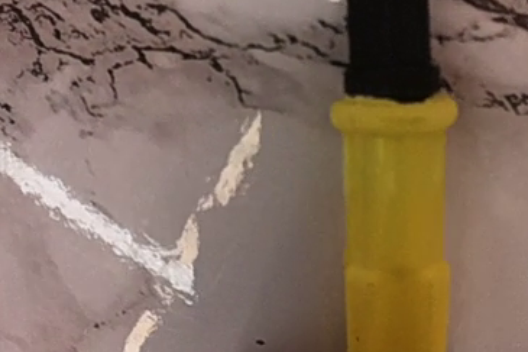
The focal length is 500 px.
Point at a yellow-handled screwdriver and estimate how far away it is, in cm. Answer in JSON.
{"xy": [394, 116], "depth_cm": 6.8}
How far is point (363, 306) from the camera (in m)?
0.08
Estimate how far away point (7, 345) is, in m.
0.09
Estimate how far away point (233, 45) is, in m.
0.08
